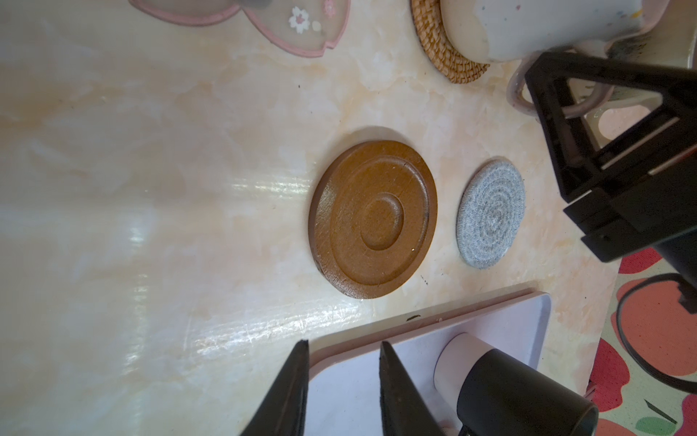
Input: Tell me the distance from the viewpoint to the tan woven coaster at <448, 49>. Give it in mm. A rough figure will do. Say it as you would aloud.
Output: one hundred eighty-two millimetres
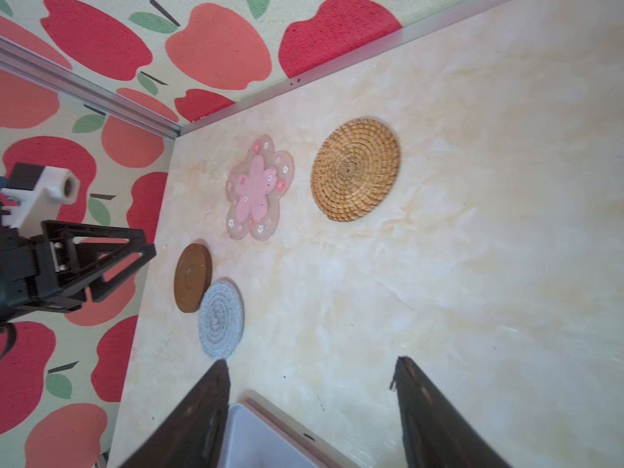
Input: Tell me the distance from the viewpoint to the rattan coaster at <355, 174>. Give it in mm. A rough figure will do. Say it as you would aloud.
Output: two hundred seventy-eight millimetres
